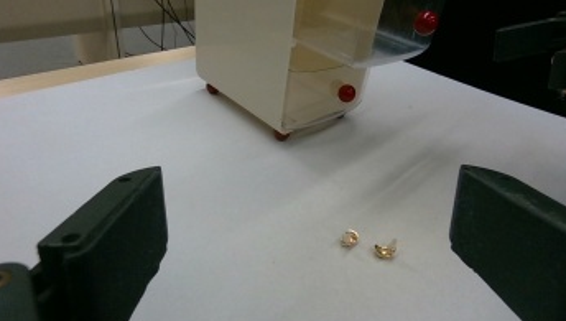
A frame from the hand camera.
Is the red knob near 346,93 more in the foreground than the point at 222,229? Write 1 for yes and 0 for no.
0
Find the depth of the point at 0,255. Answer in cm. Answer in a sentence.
Its depth is about 22.9 cm.
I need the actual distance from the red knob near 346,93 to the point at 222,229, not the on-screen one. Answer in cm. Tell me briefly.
Around 17.8 cm.
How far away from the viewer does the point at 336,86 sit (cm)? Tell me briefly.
Estimated at 35.3 cm.
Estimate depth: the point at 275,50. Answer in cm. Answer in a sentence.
I'd estimate 31.3 cm.
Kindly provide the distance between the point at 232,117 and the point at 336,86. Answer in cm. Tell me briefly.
Just about 12.2 cm.
